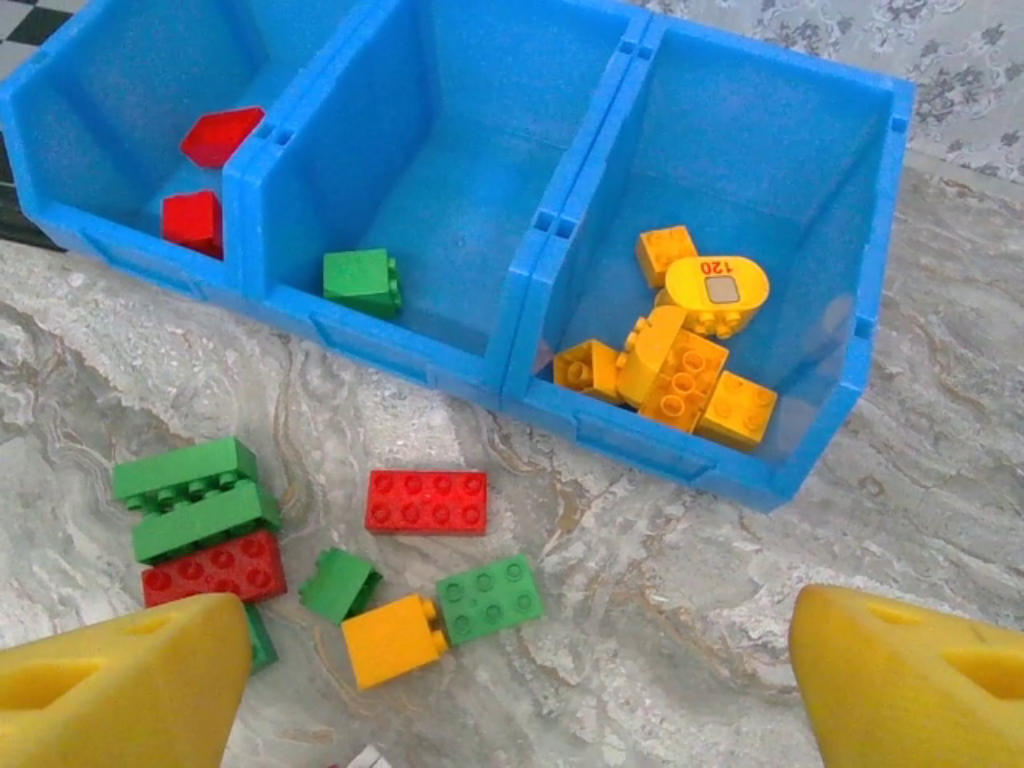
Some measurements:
Q: How wide should I open the fingers to get around the green brick at x=488, y=599? Use a full sentence.
A: The span of the green brick at x=488, y=599 from edge to edge is 3.1 cm.
Q: Can you estimate how wide the orange-yellow lego at x=389, y=639 actually is? Use a full sentence.
A: Measured across, the orange-yellow lego at x=389, y=639 comes to 3.8 cm.
Q: Along whichever side is longest, how long is the green brick at x=488, y=599? Use a full sentence.
A: The estimate for the length of the green brick at x=488, y=599 is 4.8 cm.
Q: Quick one: depth of the blue tray at x=492, y=143? Use a full sentence.
A: The depth of the blue tray at x=492, y=143 is 46.2 cm.
